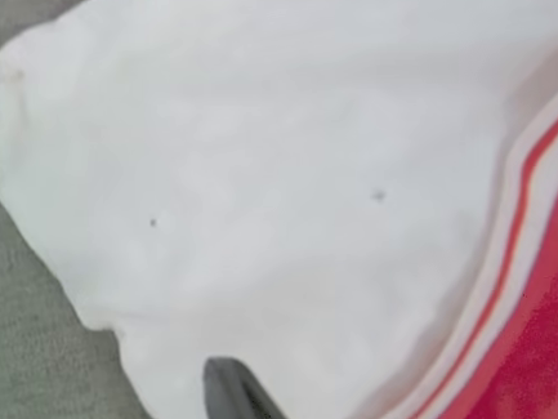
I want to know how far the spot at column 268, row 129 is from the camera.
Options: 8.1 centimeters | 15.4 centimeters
15.4 centimeters
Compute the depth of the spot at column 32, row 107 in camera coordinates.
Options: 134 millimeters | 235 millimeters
134 millimeters
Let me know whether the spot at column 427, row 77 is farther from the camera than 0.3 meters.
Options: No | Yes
No
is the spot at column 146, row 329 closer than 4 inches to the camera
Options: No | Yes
No
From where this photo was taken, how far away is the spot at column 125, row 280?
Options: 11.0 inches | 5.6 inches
5.6 inches
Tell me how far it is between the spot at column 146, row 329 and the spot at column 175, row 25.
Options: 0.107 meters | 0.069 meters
0.069 meters
